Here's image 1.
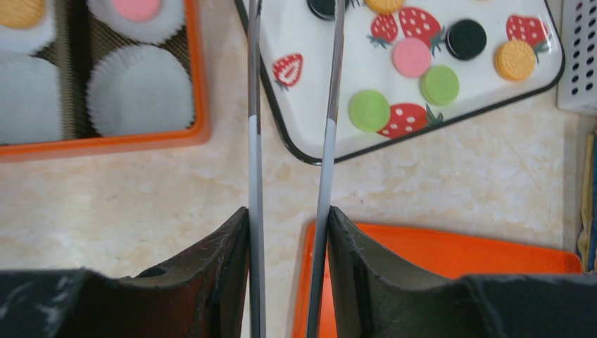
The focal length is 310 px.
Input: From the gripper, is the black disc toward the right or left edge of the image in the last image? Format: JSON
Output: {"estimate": "right"}
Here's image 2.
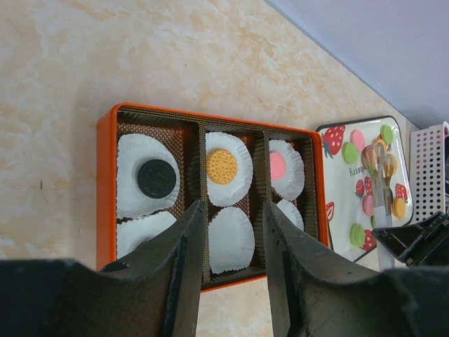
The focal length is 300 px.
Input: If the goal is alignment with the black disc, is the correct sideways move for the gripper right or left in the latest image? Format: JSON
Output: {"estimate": "left"}
